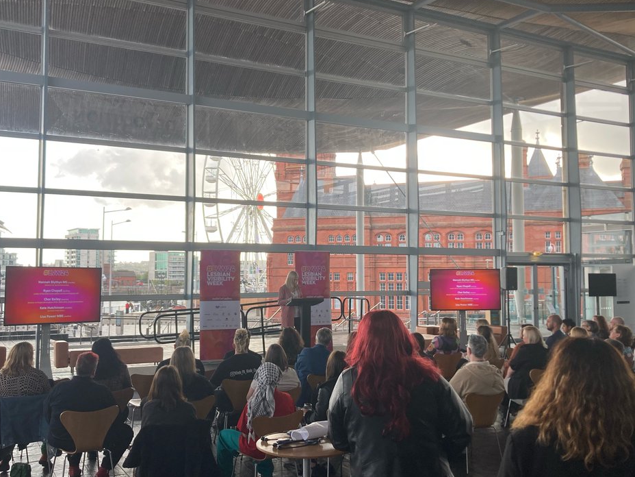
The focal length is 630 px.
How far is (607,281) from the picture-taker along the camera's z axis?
45.4ft

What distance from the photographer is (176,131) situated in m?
10.5

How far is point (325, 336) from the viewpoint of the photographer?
698cm

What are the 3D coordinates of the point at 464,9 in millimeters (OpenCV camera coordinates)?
(2880, -4492, 12472)

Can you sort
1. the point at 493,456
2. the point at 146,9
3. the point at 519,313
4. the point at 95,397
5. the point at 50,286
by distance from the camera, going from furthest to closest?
the point at 519,313
the point at 146,9
the point at 50,286
the point at 493,456
the point at 95,397

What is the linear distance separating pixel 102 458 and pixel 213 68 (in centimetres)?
719

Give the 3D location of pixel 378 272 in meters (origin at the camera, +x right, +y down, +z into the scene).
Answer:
(1.18, 0.66, 12.27)

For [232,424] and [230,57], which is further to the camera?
[230,57]

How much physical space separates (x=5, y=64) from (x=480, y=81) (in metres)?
9.20

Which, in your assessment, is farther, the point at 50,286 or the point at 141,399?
the point at 50,286

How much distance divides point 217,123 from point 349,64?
3015 millimetres

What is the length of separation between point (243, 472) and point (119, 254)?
17.1 ft

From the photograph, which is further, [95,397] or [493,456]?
[493,456]

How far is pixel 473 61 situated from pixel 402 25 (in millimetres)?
1859

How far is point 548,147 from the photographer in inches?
566

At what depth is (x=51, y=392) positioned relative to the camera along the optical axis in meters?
5.17

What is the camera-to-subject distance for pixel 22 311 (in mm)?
8391

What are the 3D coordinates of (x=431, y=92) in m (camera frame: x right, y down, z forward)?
(2.33, -2.98, 13.00)

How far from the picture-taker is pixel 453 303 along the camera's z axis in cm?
1195

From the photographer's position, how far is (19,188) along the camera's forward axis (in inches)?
368

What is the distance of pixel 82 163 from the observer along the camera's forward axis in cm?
979

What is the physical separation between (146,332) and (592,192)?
10546 mm

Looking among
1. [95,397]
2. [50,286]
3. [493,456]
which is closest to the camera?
[95,397]
